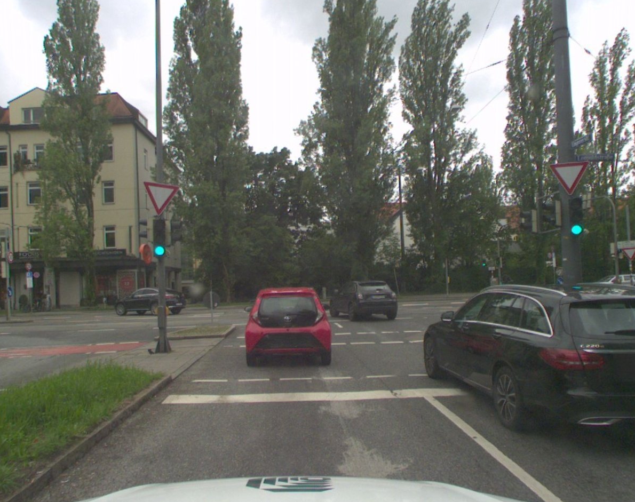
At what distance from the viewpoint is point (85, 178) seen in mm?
40580

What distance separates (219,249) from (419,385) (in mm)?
42582

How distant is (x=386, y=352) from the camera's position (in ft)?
36.6

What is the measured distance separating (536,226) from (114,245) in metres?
51.0

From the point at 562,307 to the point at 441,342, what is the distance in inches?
111

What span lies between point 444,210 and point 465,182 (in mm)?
4030

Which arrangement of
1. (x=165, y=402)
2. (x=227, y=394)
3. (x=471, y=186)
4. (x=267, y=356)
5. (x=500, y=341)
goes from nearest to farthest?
1. (x=500, y=341)
2. (x=165, y=402)
3. (x=227, y=394)
4. (x=267, y=356)
5. (x=471, y=186)

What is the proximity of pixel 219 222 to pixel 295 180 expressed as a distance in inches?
858

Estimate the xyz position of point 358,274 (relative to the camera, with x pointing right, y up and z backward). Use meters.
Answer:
(3.21, -2.00, -43.53)

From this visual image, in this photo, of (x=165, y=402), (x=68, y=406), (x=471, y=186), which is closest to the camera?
(x=68, y=406)

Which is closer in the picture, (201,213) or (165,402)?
(165,402)

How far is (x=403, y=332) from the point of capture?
50.4 feet

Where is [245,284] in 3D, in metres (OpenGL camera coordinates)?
(-7.47, -3.37, -51.81)

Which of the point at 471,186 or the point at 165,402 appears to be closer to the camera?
the point at 165,402

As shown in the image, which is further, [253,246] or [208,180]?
[253,246]

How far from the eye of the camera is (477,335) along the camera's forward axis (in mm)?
6355

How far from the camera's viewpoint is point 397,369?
29.3ft

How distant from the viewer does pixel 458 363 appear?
265 inches

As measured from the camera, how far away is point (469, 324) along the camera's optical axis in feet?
22.6

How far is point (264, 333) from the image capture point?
9126mm

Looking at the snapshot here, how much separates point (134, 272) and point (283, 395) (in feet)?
149

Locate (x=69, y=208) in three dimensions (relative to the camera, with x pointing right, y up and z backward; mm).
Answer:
(-24446, 4028, -49304)

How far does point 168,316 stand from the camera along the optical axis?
2692 centimetres
